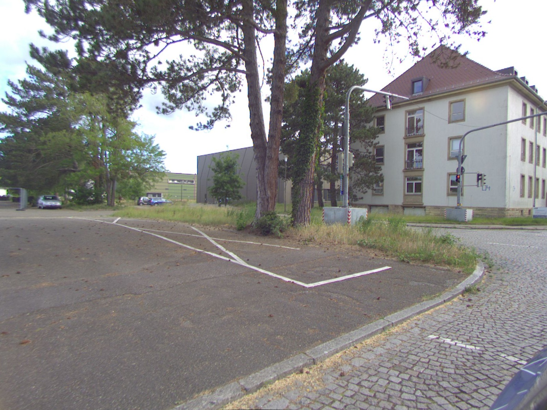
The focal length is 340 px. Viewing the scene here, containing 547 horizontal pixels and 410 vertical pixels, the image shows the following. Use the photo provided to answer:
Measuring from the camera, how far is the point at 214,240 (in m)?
10.2

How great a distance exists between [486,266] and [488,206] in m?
28.6

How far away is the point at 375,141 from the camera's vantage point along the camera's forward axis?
36.0 meters

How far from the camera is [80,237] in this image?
949cm

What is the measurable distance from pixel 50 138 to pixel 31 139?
496 cm

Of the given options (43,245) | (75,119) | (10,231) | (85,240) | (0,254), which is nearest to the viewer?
(0,254)

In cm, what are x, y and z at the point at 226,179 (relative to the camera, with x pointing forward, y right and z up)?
(4028, -561, 290)

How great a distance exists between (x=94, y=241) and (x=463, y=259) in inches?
356

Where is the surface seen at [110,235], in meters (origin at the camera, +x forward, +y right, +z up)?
(9.94, -4.85, -0.89)

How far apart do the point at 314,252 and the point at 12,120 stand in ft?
139

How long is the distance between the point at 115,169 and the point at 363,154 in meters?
28.1

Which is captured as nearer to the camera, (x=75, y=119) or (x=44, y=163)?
(x=75, y=119)

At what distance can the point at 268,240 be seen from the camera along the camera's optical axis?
10.4 metres

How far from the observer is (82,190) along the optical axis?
36.7m

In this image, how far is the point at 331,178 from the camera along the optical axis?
3416cm

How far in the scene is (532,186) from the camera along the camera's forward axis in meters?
35.8

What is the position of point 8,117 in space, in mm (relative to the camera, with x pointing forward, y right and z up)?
(36536, -29568, 9468)

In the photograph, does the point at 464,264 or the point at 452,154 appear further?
the point at 452,154

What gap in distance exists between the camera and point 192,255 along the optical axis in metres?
7.78

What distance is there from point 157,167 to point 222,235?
29.5 m

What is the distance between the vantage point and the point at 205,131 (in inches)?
678

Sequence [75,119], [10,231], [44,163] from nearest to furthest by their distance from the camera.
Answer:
[10,231], [75,119], [44,163]

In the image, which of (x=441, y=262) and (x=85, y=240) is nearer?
(x=441, y=262)
